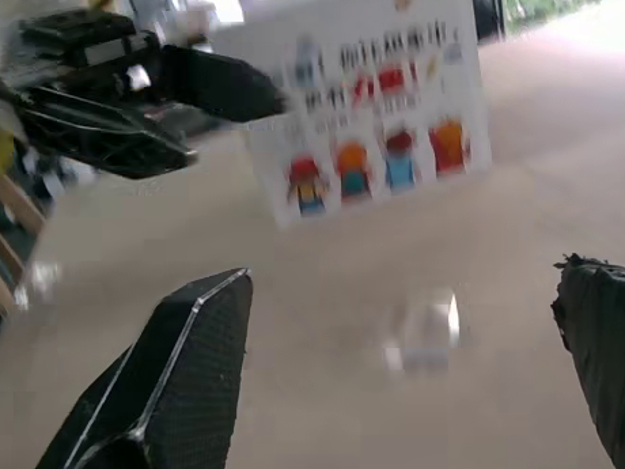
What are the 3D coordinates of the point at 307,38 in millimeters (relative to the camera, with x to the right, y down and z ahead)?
(-3, -124, 343)

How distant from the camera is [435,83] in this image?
351 millimetres

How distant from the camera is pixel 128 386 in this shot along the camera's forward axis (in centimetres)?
6.6

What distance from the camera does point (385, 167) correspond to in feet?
1.22

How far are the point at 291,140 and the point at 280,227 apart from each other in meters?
0.07

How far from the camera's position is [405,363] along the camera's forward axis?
0.827 ft

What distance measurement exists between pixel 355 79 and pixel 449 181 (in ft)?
0.32

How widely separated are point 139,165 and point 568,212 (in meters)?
0.25

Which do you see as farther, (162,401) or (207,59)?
(207,59)

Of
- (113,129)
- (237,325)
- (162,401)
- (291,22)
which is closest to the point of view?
(162,401)

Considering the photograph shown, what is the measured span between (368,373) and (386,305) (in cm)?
5.1

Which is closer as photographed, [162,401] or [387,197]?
[162,401]

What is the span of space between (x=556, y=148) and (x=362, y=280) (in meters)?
0.19

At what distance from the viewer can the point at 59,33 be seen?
0.23m

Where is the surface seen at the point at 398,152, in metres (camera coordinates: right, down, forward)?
(0.059, -0.056, 0.368)

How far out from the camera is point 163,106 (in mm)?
272

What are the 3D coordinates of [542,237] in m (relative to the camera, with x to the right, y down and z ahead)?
(0.135, 0.002, 0.308)

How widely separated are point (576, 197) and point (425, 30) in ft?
0.47

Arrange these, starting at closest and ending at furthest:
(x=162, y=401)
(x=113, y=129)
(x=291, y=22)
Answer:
(x=162, y=401), (x=113, y=129), (x=291, y=22)

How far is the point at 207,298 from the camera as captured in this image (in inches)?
3.23

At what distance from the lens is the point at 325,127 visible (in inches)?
14.24

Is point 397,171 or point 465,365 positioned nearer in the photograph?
point 465,365

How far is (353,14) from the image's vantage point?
338 mm
